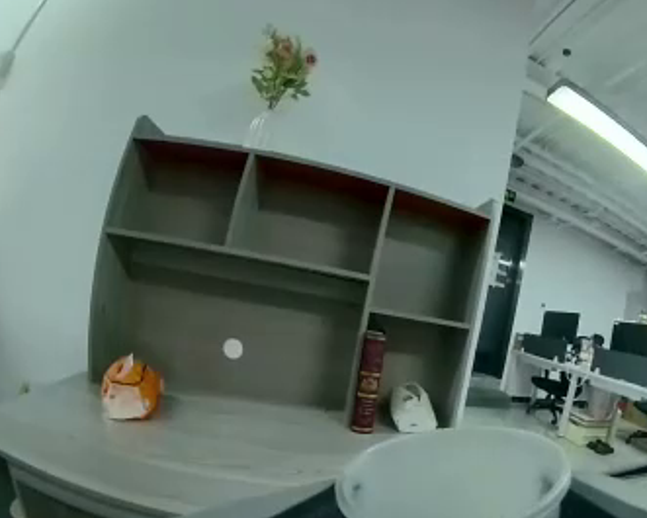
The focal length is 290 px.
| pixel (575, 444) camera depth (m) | 1.53 |
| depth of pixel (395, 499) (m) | 0.08 |
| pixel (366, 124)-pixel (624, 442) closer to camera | pixel (366, 124) |
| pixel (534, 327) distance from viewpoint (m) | 2.53 |
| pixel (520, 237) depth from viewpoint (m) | 2.65 |
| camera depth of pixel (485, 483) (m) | 0.07 |
